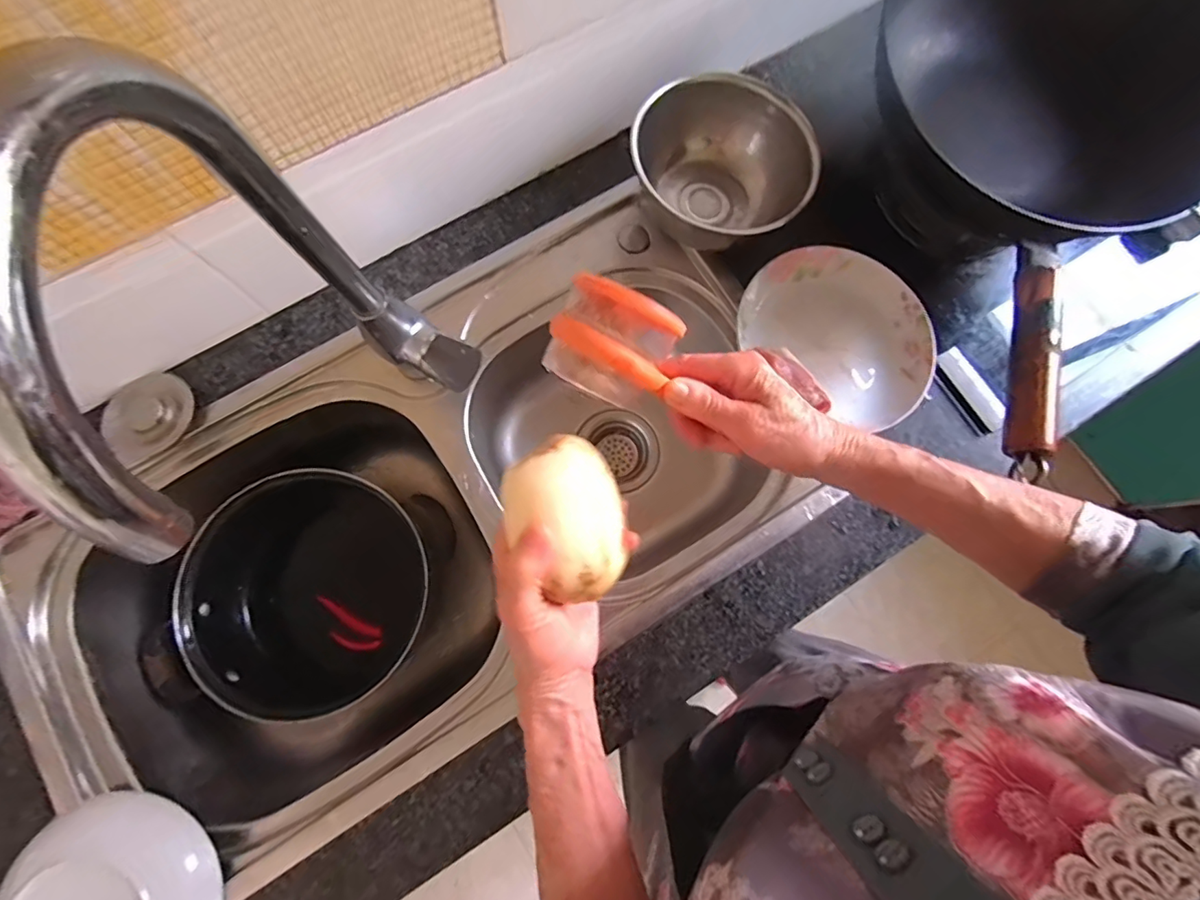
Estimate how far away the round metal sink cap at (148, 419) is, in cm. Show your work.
Edge pixels: (104, 439), (192, 392)
Physical size ≈ 9.6 cm
Size in pixels = √((192 - 104)² + (439 - 392)²) = 100 px
Focal length ≈ 520 px
Depth = focal length × physical size / size in pixels = 520 × 9.6 / 100 = 49.9 cm
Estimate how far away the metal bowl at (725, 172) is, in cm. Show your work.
Edge pixels: (632, 161), (821, 161)
Physical size ≈ 19.6 cm
Size in pixels = 821 - 632 = 189 px
Depth = focal length × physical size / size in pixels = 520 × 19.6 / 189 = 53.9 cm
